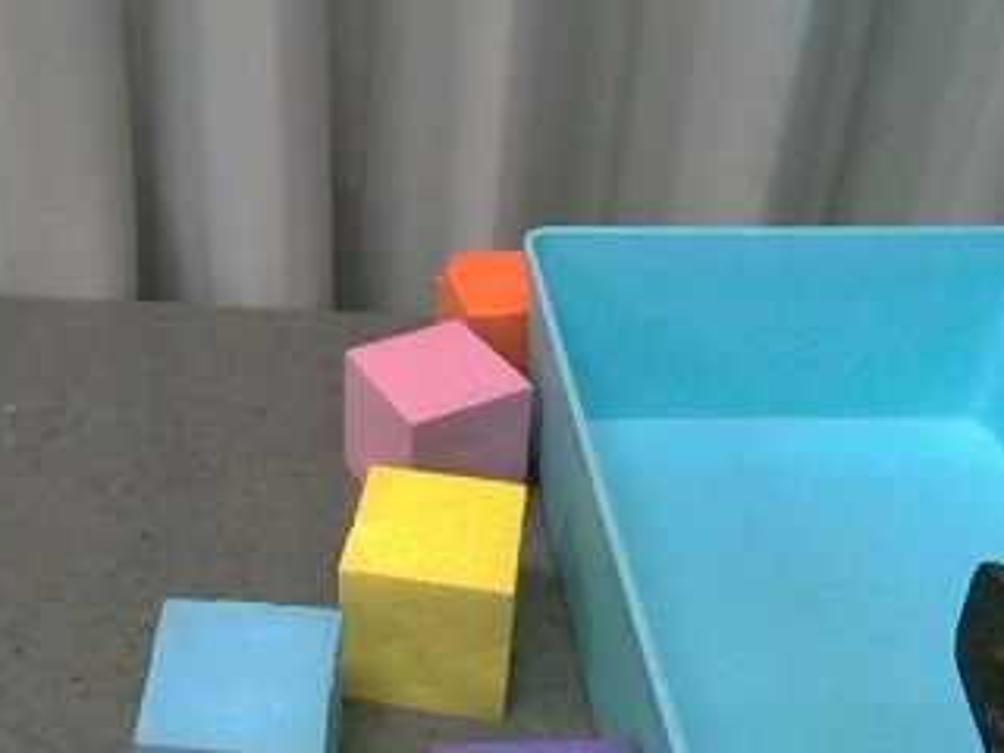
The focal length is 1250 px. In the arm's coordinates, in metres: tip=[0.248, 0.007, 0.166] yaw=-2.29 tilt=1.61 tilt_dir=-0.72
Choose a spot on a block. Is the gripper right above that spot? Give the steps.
Block: at (236, 726)
Spot straight below the gripper: below the image
Offset right in the image: about -0.041 m
Offset up in the image: about 0.198 m
Image right, in the arm's axes = (cos(yaw), sin(yaw)) = (cos(-2.29), sin(-2.29)) = (-0.659, -0.752)
Image up, in the arm's axes = (-sin(yaw), cos(yaw)) = (0.752, -0.659)
Move = offset right * image right + offset up * image up = -0.041 * (-0.659, -0.752) + 0.198 * (0.752, -0.659) = (0.176, -0.100) m
Target = tip + move = (0.248, 0.007) + (0.176, -0.100) = (0.424, -0.093) m
Length of the move = sqrt(0.176^2 + (-0.100)^2) = 0.202 m
Lined up (within 0.02 m)? 0.202 >= 0.02, so no
